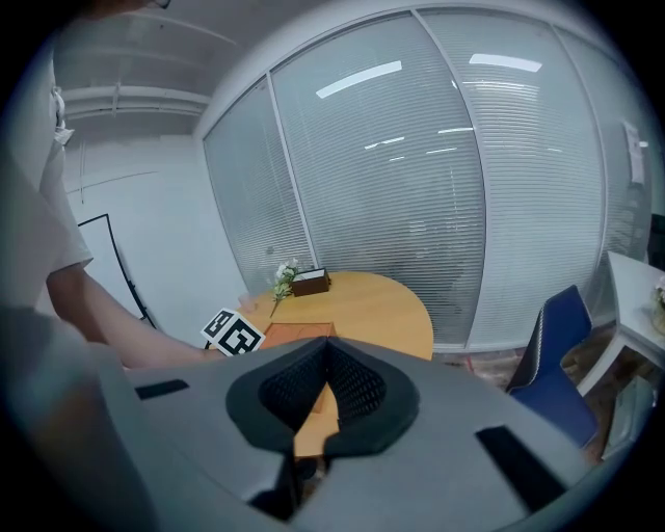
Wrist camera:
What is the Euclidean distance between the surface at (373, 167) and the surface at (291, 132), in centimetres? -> About 63.2 cm.
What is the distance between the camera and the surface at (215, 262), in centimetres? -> Around 154.2 cm.
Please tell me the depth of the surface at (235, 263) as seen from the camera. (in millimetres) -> Roughly 1722 mm from the viewpoint.
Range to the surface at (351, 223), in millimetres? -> About 974 mm.
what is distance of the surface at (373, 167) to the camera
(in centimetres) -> Approximately 79.0 cm.
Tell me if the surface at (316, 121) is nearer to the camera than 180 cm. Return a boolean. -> true
